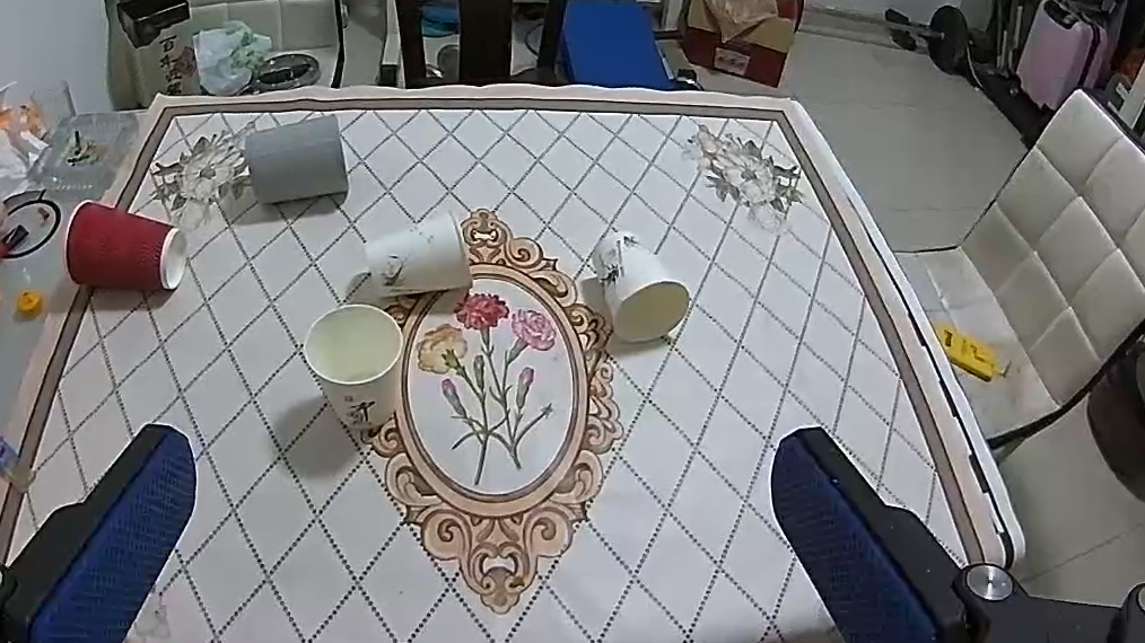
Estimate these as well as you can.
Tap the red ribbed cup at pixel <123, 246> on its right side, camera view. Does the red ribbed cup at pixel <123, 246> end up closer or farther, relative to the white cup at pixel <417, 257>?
farther
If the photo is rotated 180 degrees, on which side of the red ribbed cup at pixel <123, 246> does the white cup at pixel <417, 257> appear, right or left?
left
